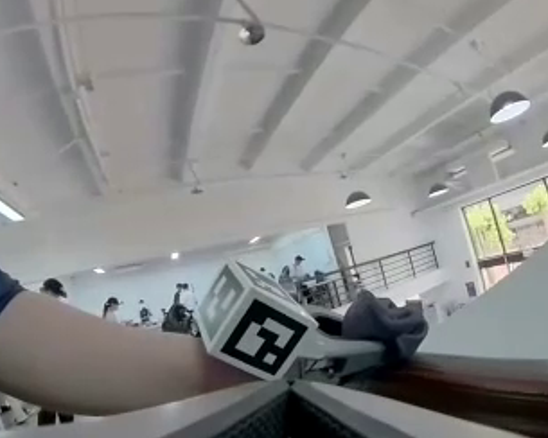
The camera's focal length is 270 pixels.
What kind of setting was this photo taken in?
A large indoor room
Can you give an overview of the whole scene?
The tilted view looks up at a white ceiling with beams and hanging lamps. In front are a person's arm, a cube with black-and-white marker patterns and a crumpled dark grey cloth. Further back are several people, a dark railing and a large window with greenery outside.
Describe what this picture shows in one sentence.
A bare arm reaches in beside a cube with black-and-white square markers, next to a bunched-up dark grey cloth, with people in the background of a bright room.
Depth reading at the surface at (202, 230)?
The surface at (202, 230) sits about 5.15 m away.
